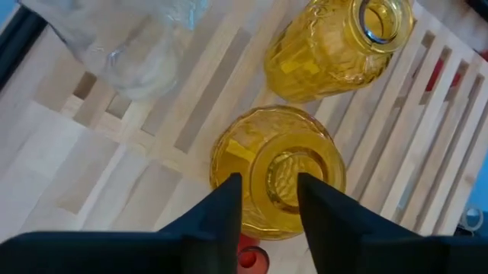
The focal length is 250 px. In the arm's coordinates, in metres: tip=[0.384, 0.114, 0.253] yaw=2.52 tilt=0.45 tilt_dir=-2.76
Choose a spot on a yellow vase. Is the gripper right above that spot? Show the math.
Yellow vase: pixel (276, 169)
Where the gripper would land: (269, 182)
Error right in the picture: about 0.002 m
Error up in the picture: about 0.005 m
Picture right, in the arm's axes = (cos(yaw), sin(yaw)) = (cos(2.52), sin(2.52)) = (-0.813, 0.582)
Picture up, in the arm's axes = (-sin(yaw), cos(yaw)) = (-0.582, -0.813)
Move = error right * picture right + error up * picture up = 0.002 * (-0.813, 0.582) + 0.005 * (-0.582, -0.813) = (-0.005, -0.003) m
New position = tip + move = (0.384, 0.114) + (-0.005, -0.003) = (0.379, 0.111) m
Distance to move = sqrt((-0.005)^2 + (-0.003)^2) = 0.006 m
Lined up (within 0.02 m)? 0.006 < 0.02, so yes
